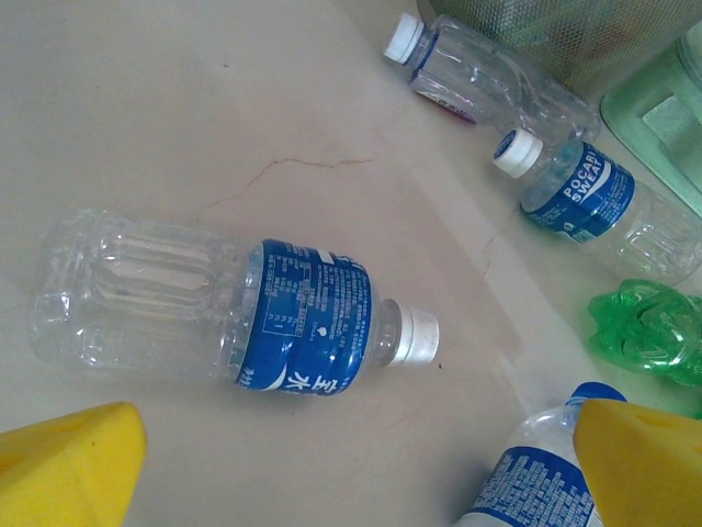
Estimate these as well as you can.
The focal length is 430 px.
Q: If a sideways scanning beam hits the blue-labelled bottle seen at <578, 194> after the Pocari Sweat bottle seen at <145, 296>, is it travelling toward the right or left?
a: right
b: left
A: a: right
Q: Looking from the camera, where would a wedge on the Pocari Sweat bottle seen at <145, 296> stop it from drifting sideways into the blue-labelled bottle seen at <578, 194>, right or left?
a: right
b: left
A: a: right
